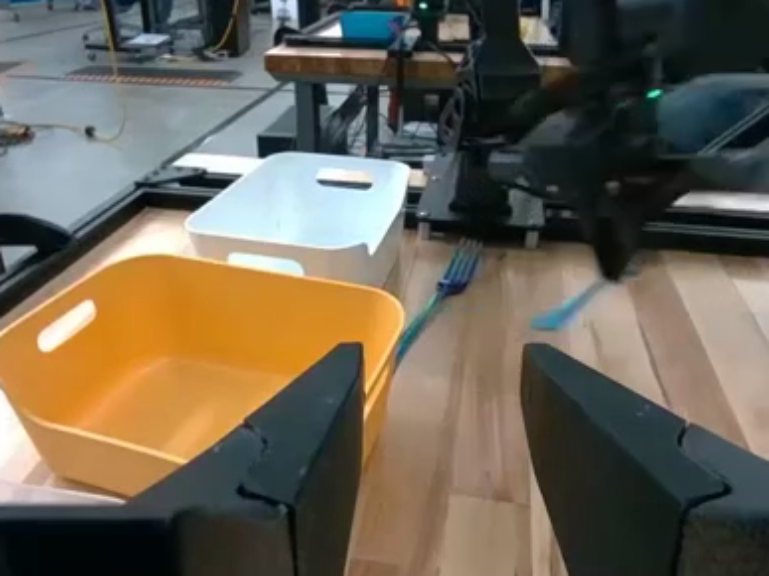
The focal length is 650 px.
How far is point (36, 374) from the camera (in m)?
0.364
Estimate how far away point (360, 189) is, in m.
0.571
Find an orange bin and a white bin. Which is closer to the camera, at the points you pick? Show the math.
Orange bin: pixel (138, 366), depth ≈ 43.8 cm
White bin: pixel (305, 217), depth ≈ 52.8 cm
Depths: 43.8 < 52.8
Closer to the camera: orange bin
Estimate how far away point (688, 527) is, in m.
0.059
